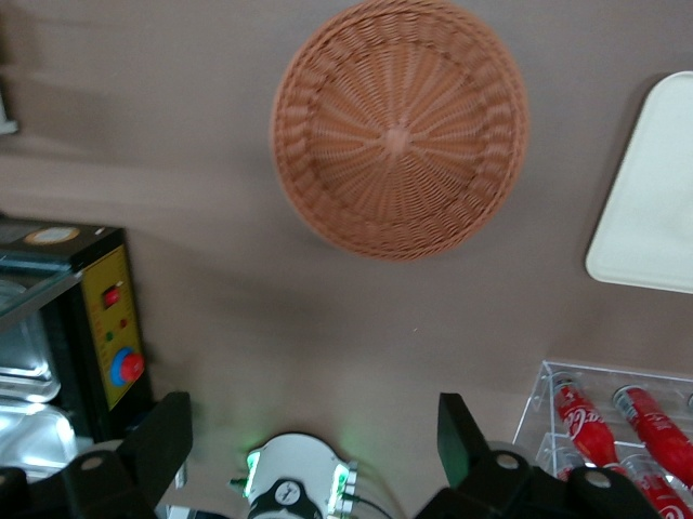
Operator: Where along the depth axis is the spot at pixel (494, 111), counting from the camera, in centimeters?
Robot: Looks like 48.8 cm.
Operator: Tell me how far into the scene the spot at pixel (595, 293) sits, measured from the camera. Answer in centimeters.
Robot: 58.9 cm or so.
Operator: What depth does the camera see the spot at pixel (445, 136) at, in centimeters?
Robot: It's about 52.0 cm away.
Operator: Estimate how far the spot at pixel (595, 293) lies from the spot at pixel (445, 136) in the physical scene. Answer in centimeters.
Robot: Looks like 31.1 cm.
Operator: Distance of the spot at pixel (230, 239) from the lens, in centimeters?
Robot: The depth is 59.9 cm.
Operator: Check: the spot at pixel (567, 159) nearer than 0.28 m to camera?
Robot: no
